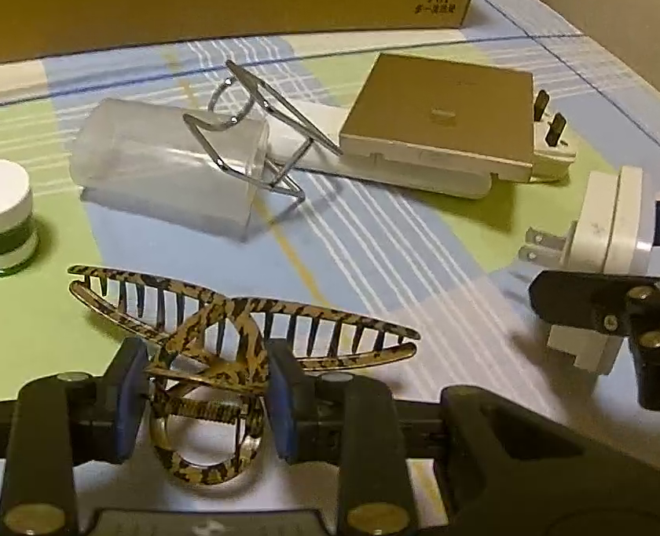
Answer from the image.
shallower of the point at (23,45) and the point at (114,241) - The point at (114,241).
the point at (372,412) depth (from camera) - 9.6 cm.
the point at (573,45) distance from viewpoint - 44.3 cm.
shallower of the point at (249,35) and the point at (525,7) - The point at (249,35).
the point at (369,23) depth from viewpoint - 36.3 cm.
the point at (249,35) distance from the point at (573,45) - 28.5 cm.
